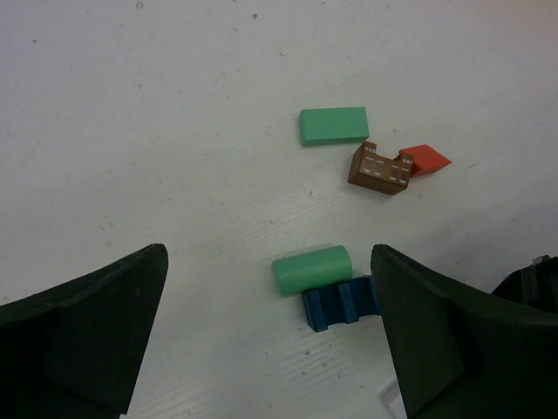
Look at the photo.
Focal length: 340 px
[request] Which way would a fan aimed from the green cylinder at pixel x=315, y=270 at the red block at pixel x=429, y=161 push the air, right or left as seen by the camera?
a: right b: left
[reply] a
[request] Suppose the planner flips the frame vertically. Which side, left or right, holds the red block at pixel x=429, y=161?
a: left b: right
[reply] b
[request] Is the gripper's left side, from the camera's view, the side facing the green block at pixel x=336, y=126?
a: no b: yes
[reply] a
